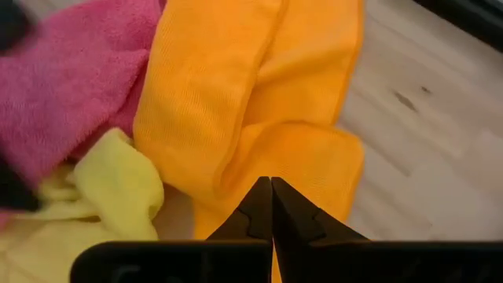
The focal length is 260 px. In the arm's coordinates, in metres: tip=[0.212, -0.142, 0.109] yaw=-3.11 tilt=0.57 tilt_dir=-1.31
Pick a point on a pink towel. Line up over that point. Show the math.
Pink towel: pixel (72, 75)
Where the gripper would land: (282, 188)
Gap right in the image ~ -0.200 m
Gap up in the image ~ 0.108 m
Image right, in the arm's axes = (cos(yaw), sin(yaw)) = (cos(-3.11), sin(-3.11)) = (-1.000, -0.032)
Image up, in the arm's axes = (-sin(yaw), cos(yaw)) = (0.032, -1.000)
Move = gap right * image right + gap up * image up = -0.200 * (-1.000, -0.032) + 0.108 * (0.032, -1.000) = (0.203, -0.102) m
Goal = tip + move = (0.212, -0.142) + (0.203, -0.102) = (0.415, -0.244) m
Length of the move = sqrt(0.203**2 + (-0.102)**2) = 0.227 m
Lined up already (within 0.02 m)? 0.227 >= 0.02, so no
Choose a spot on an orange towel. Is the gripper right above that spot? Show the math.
Orange towel: pixel (254, 58)
Where the gripper would land: (282, 188)
Gap right in the image ~ -0.022 m
Gap up in the image ~ 0.119 m
Image right, in the arm's axes = (cos(yaw), sin(yaw)) = (cos(-3.11), sin(-3.11)) = (-1.000, -0.032)
Image up, in the arm's axes = (-sin(yaw), cos(yaw)) = (0.032, -1.000)
Move = gap right * image right + gap up * image up = -0.022 * (-1.000, -0.032) + 0.119 * (0.032, -1.000) = (0.026, -0.118) m
Goal = tip + move = (0.212, -0.142) + (0.026, -0.118) = (0.238, -0.260) m
Length of the move = sqrt(0.026**2 + (-0.118)**2) = 0.121 m
Lined up (within 0.02 m)? 0.121 >= 0.02, so no
